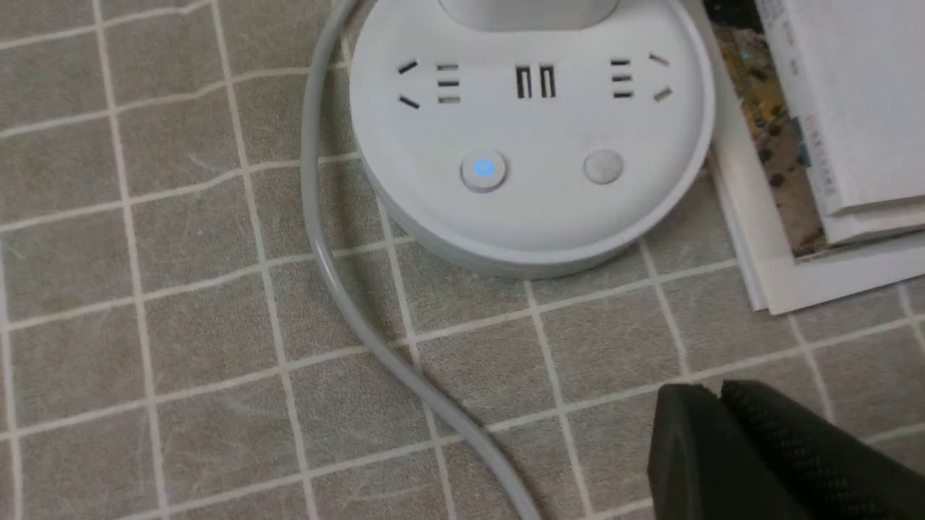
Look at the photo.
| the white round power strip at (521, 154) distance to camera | 22.7 cm. |
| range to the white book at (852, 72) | 23.0 cm. |
